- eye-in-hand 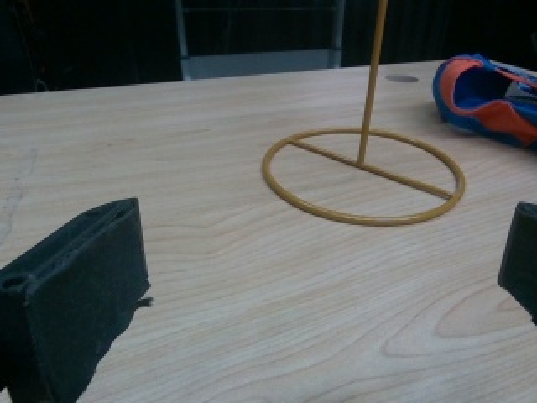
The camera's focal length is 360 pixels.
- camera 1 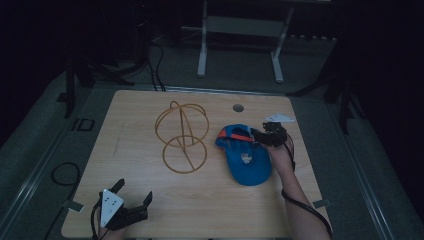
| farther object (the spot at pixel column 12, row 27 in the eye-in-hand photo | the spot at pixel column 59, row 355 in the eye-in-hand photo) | the spot at pixel column 12, row 27 in the eye-in-hand photo |
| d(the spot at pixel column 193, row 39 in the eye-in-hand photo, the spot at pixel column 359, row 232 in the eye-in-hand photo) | 1.811 m |
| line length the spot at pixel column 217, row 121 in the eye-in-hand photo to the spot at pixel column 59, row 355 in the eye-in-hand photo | 0.344 m |
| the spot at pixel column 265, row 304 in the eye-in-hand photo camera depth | 0.177 m |
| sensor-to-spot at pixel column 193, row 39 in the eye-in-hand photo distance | 1.788 m |
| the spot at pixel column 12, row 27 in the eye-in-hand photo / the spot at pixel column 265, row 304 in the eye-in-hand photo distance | 1.365 m |
